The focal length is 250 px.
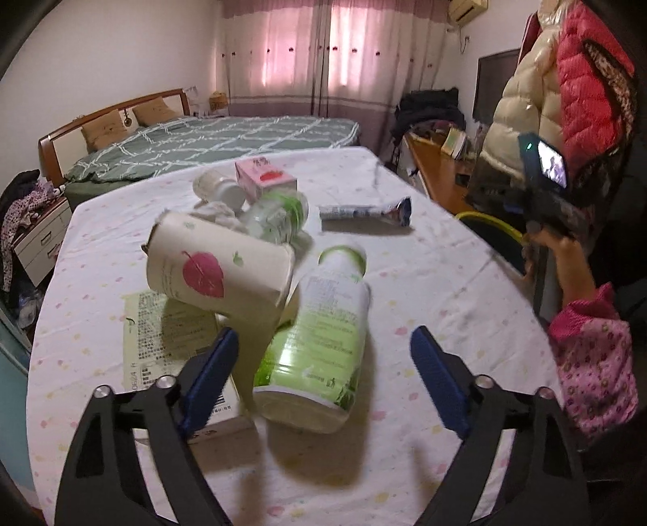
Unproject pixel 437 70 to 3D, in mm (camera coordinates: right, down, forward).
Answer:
(1410, -2383, 2062)

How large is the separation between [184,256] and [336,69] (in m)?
3.237

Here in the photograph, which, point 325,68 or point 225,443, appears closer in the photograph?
point 225,443

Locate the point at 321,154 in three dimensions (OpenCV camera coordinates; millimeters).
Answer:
(1, -225, 462)

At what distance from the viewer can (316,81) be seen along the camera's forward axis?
7.931 feet

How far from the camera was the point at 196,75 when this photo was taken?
7.285ft

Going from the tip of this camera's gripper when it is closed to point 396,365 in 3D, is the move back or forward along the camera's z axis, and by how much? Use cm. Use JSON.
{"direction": "forward", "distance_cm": 3.7}

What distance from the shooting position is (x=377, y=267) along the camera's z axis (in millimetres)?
248

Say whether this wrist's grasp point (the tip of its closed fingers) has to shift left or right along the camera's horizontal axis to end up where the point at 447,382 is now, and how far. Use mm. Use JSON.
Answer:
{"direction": "right", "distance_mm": 44}

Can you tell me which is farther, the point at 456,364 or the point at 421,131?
the point at 421,131

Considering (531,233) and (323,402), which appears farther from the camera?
(531,233)

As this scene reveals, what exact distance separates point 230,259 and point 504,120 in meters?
0.715

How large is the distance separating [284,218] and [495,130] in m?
0.682

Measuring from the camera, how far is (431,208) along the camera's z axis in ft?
1.193

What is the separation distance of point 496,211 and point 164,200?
3.256ft

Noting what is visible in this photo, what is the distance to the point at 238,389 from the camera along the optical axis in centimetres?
14.6

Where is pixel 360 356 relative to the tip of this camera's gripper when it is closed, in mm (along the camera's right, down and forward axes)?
(20, 11, -10)

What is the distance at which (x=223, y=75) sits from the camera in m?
2.475

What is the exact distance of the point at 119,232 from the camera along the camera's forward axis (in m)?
0.266

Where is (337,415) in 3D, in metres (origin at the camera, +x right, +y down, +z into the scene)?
(0.007, 0.066, 0.097)

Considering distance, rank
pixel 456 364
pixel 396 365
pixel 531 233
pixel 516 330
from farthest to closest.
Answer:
pixel 531 233
pixel 516 330
pixel 396 365
pixel 456 364

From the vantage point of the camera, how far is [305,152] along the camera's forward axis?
45.6 cm

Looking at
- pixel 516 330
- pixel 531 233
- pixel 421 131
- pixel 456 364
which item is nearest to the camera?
pixel 456 364

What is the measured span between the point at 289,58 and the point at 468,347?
3.431 metres

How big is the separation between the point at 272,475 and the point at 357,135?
2.124 meters

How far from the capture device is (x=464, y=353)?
17.4 cm

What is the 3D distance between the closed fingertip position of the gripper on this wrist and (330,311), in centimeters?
1.2
